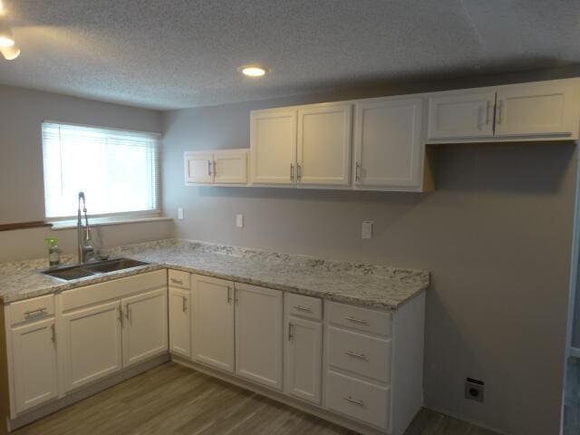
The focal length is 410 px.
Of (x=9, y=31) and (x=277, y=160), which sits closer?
(x=9, y=31)

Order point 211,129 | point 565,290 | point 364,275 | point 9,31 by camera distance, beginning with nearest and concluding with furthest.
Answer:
point 9,31, point 565,290, point 364,275, point 211,129

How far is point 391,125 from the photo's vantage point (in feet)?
8.53

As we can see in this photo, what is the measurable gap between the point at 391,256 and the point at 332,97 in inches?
50.9

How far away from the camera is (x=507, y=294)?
257cm

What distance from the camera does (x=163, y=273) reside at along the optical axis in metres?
3.43

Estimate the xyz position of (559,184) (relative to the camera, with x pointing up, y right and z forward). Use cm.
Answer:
(19, 157, 237)

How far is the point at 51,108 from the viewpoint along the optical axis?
3.34m

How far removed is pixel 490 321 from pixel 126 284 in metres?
2.63

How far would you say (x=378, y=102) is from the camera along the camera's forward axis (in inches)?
104

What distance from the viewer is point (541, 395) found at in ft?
8.22

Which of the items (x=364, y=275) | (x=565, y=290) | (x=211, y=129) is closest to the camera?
(x=565, y=290)

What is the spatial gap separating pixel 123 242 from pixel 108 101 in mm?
1308

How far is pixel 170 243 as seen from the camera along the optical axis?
13.8 ft

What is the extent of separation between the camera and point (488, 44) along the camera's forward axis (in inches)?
77.9

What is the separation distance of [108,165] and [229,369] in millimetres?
2200

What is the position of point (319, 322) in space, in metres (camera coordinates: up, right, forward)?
(-0.69, 0.19, 2.66)

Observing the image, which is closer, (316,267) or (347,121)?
(347,121)

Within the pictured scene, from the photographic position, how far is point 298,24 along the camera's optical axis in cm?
177

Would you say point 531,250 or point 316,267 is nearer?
point 531,250

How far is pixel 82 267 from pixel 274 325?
1681mm

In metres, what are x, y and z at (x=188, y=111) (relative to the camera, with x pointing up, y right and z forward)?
(1.05, -1.01, 4.02)

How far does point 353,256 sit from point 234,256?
119cm
